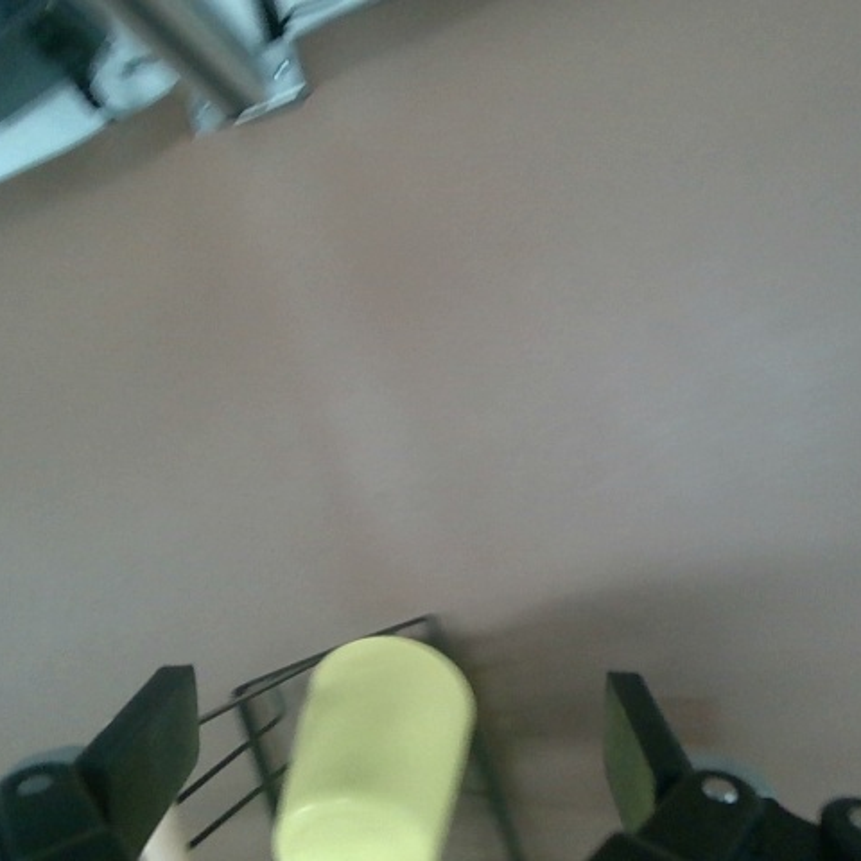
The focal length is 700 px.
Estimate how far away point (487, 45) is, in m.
0.41
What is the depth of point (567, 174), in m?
0.40
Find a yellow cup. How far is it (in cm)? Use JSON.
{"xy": [377, 747], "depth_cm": 25.9}
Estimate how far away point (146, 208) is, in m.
0.47
